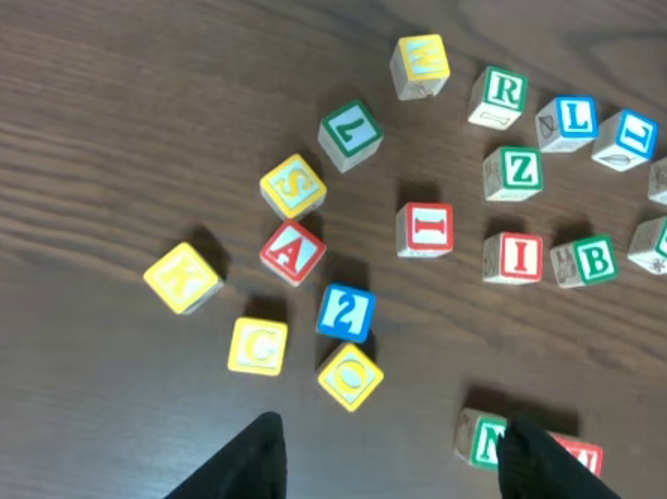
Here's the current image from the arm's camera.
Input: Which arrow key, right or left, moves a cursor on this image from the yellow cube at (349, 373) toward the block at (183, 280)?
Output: left
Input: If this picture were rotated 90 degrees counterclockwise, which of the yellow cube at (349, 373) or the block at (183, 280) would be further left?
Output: the block
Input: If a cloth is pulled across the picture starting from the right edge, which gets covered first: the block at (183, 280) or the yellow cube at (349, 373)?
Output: the yellow cube
